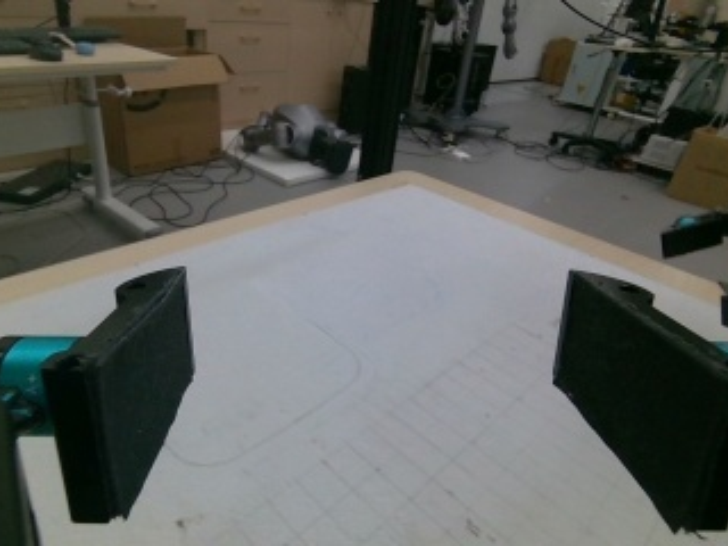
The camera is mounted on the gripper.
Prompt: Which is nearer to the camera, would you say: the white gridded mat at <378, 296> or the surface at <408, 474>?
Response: It's the surface at <408, 474>.

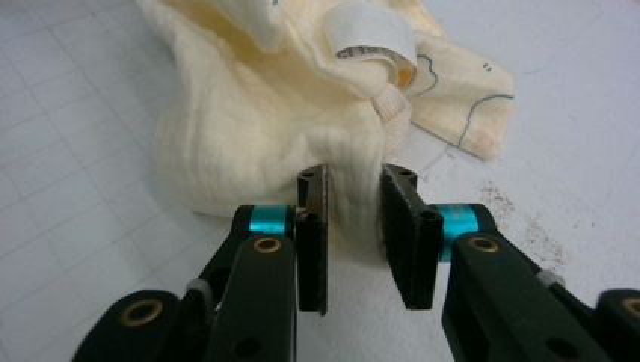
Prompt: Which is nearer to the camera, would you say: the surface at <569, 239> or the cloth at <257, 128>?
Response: It's the cloth at <257, 128>.

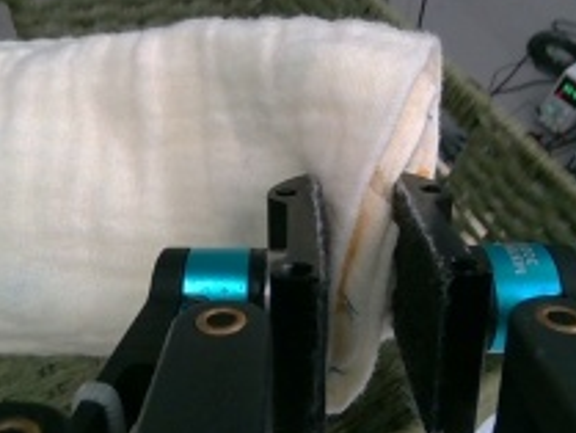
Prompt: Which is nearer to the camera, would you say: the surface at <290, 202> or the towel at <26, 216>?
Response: It's the surface at <290, 202>.

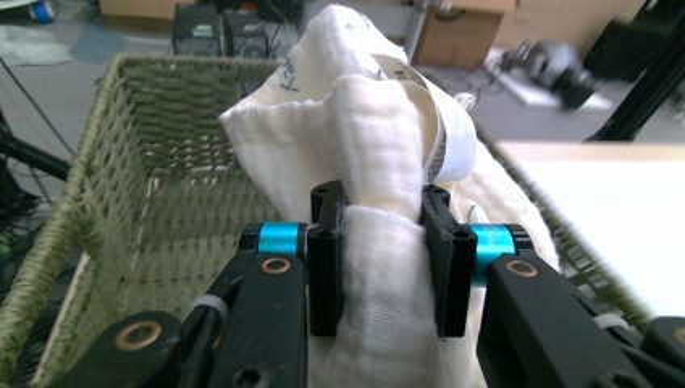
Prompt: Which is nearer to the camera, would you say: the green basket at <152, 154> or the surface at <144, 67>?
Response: It's the surface at <144, 67>.

